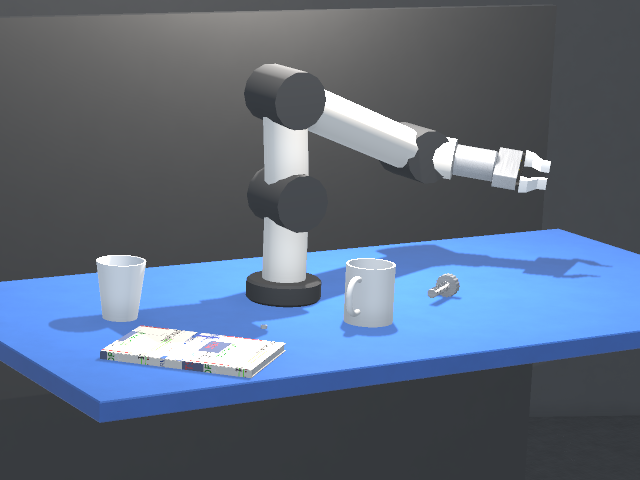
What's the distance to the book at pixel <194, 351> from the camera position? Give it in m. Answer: 2.98 m.
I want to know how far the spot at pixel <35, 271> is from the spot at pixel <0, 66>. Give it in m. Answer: 0.36 m.
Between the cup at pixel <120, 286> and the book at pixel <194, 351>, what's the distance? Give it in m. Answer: 0.23 m.
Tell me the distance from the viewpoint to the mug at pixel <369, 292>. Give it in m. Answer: 3.20 m.
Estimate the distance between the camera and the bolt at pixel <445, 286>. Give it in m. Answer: 3.40 m.
